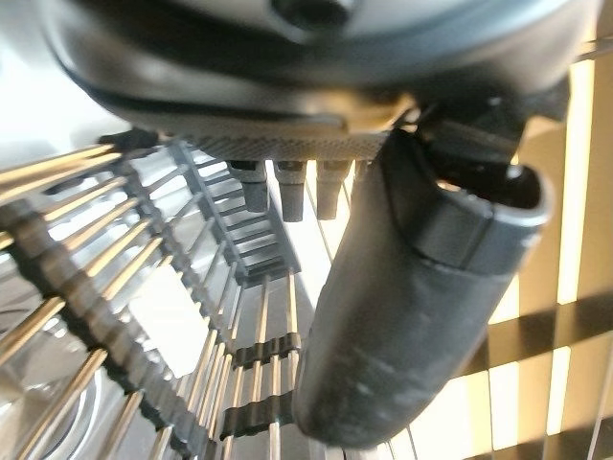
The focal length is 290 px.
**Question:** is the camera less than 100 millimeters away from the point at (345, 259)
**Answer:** yep

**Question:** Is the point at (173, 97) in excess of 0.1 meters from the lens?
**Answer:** nope

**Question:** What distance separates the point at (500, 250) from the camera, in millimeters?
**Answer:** It's about 47 millimeters away.

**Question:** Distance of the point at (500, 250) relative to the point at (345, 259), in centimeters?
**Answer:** My estimate is 2.9 centimeters.

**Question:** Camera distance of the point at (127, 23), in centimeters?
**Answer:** Around 4.3 centimeters.

